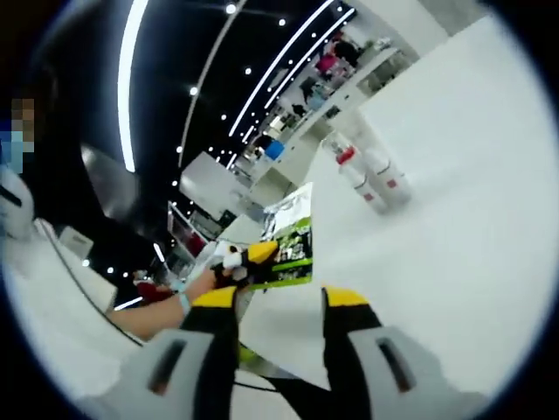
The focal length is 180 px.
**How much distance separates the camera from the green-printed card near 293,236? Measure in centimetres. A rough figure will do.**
about 25 centimetres

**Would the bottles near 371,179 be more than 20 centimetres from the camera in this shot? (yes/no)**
yes

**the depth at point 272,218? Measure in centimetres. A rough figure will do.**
about 31 centimetres

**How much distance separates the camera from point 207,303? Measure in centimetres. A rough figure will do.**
about 8 centimetres

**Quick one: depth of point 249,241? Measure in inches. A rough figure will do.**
about 83 inches

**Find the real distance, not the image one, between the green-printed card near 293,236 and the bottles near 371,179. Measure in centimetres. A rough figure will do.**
about 17 centimetres

